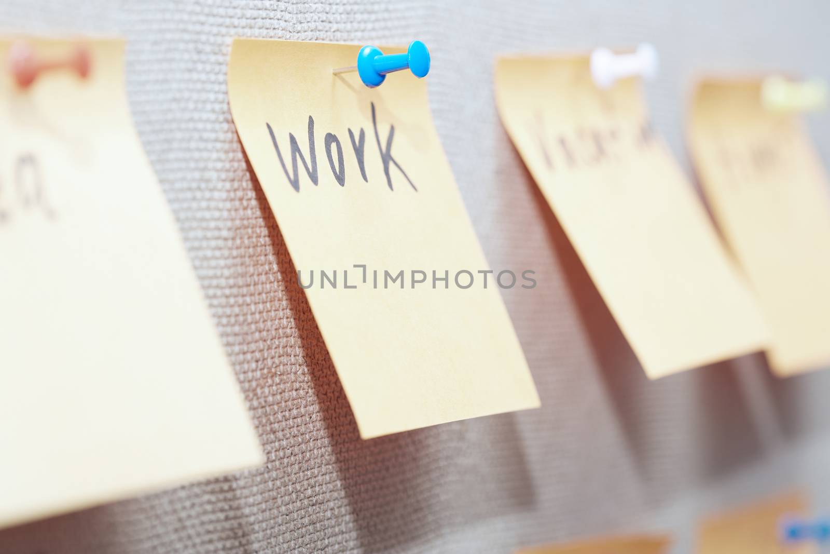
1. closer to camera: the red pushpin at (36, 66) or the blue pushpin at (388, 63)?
The red pushpin
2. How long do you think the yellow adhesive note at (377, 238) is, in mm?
77 mm
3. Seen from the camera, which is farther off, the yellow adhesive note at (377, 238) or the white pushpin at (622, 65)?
The white pushpin
